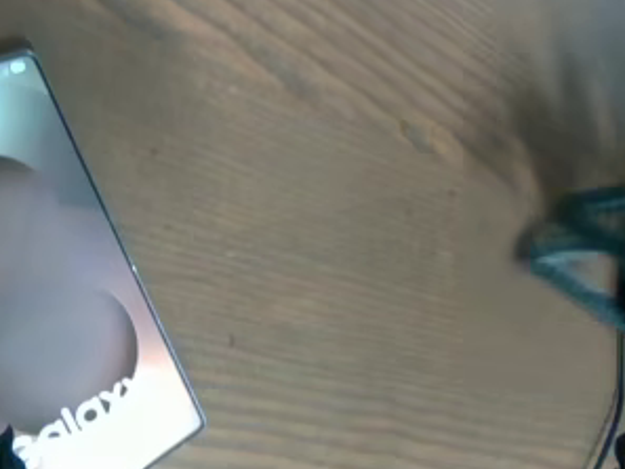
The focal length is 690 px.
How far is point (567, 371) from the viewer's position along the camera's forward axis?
469 mm

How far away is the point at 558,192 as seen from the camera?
475 millimetres

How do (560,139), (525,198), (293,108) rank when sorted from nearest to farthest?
(293,108)
(525,198)
(560,139)

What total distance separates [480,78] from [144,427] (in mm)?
290

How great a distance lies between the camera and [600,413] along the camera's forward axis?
0.493 metres

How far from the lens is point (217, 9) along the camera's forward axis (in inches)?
12.10

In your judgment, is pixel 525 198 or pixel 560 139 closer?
pixel 525 198

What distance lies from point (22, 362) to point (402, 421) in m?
0.203

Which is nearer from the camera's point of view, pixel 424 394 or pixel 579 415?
pixel 424 394

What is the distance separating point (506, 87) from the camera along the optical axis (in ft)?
1.449

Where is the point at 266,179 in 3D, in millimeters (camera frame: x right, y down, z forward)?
(-21, -25, 320)

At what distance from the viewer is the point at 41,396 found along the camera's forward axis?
24.6 centimetres

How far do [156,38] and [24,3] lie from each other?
53mm

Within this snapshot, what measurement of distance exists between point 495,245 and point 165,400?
23.9 cm

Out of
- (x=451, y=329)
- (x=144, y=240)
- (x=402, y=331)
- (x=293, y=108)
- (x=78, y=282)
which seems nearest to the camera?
(x=78, y=282)

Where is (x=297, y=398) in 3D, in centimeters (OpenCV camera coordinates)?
(-0.7, 7.8, 32.5)

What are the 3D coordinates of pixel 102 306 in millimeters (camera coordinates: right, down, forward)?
(-79, 27, 260)

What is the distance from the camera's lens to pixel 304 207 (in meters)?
0.332

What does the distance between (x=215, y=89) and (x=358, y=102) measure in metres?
0.087

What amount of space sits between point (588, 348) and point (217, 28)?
1.144 feet

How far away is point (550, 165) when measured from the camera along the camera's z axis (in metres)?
0.469

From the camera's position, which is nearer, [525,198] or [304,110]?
[304,110]

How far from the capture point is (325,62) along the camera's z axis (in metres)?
0.346
